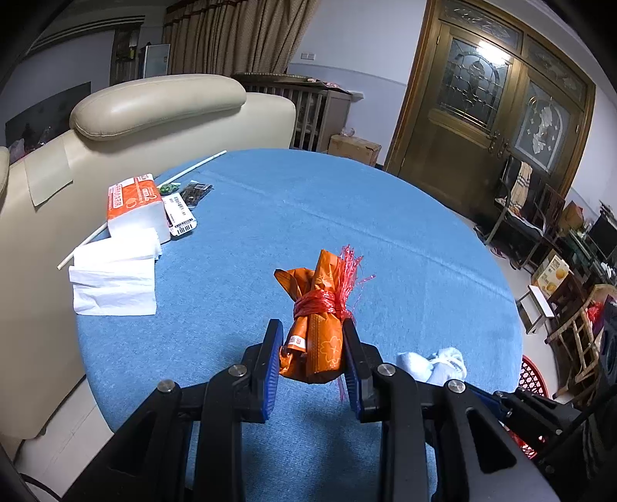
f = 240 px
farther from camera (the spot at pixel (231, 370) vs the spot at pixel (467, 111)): the spot at pixel (467, 111)
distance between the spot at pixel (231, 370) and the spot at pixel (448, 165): 2849 mm
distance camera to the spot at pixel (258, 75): 1695 mm
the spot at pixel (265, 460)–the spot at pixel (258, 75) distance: 2542 mm
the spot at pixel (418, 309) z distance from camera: 306 mm
